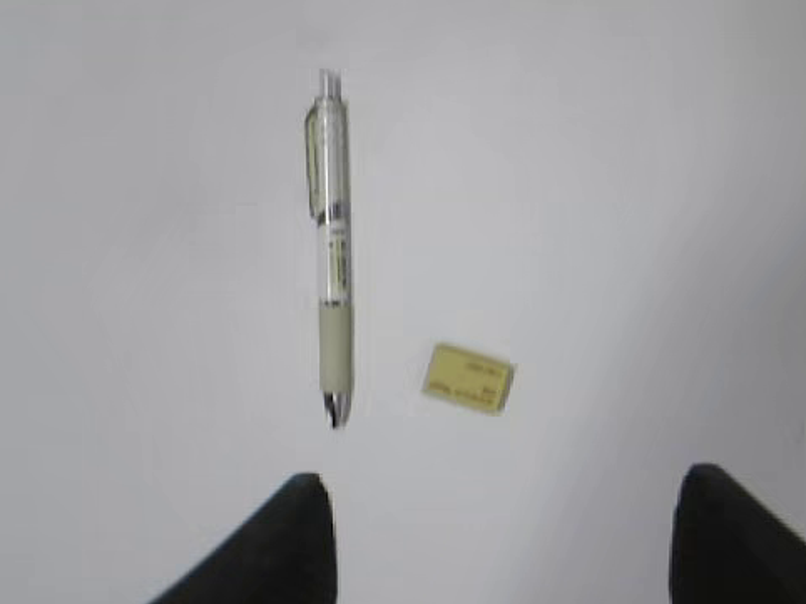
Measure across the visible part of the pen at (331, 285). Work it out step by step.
Physical size ≈ 14.3 cm
Endpoints: (324, 71), (336, 427)
Size in the image = sqrt((336 - 324)^2 + (427 - 71)^2) = 356 px
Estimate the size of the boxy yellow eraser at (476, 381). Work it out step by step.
Physical size ≈ 3.2 cm
Endpoints: (430, 367), (507, 391)
Size in the image = sqrt((507 - 430)^2 + (391 - 367)^2) = 81 px
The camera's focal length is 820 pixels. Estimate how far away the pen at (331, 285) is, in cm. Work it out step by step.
Distance from the camera = focal length * physical size / size in the image = 820 * 14.3 / 356 = 32.9 cm
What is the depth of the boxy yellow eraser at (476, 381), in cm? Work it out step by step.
Distance from the camera = focal length * physical size / size in the image = 820 * 3.2 / 81 = 32.4 cm
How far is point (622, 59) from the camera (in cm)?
32.0
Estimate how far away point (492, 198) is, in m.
0.33
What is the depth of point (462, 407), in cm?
34.3
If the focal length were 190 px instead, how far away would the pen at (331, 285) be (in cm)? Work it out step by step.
Distance from the camera = focal length * physical size / size in the image = 190 * 14.3 / 356 = 7.6 cm
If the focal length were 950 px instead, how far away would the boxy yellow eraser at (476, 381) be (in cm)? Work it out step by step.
Distance from the camera = focal length * physical size / size in the image = 950 * 3.2 / 81 = 37.5 cm
